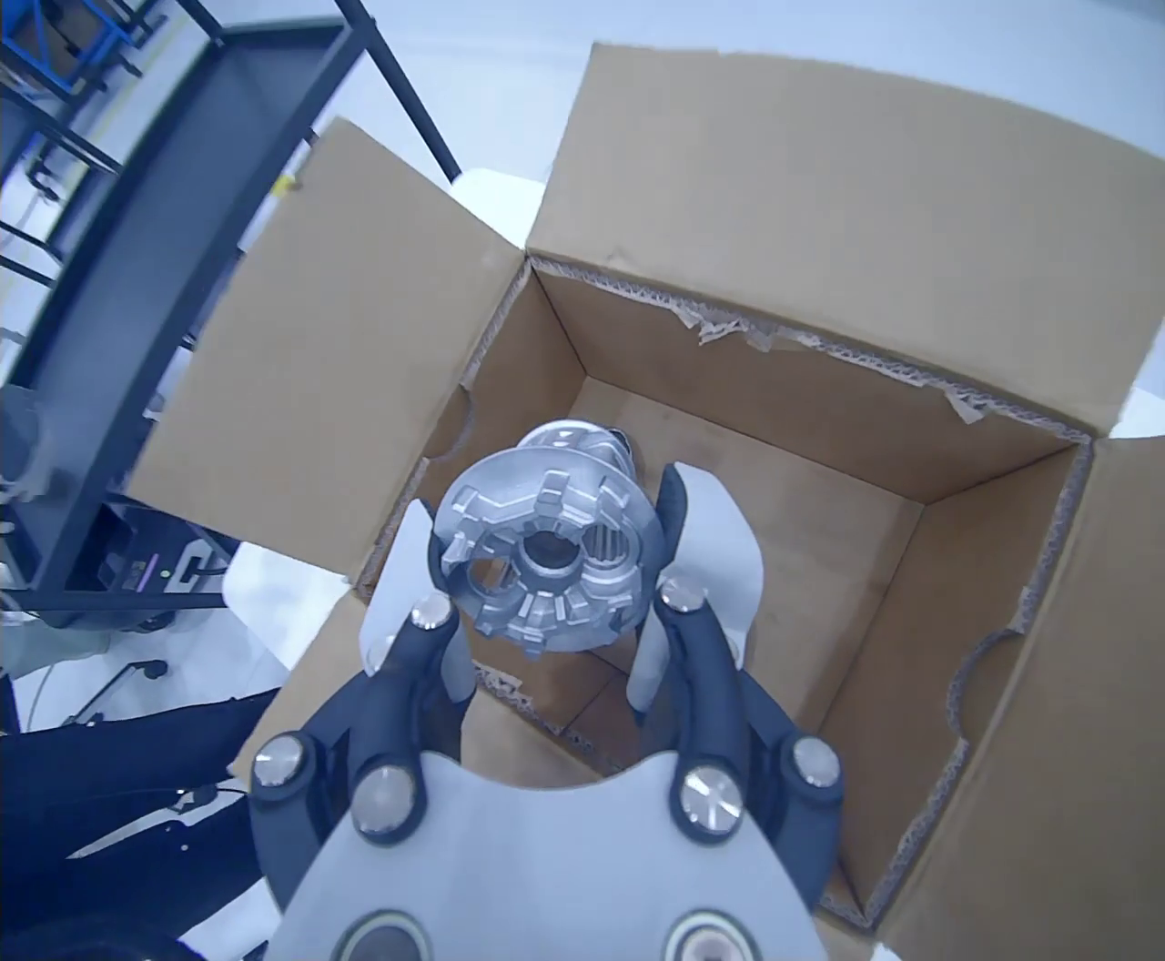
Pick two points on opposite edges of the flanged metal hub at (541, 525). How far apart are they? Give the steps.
True size: about 5.7 cm
Edge pixels: (512, 449), (590, 648)
Size in the image = sqrt((590 - 512)^2 + (648 - 449)^2) = 214 px
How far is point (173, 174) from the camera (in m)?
0.512
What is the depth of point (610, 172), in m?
0.243
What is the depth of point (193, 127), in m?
0.523
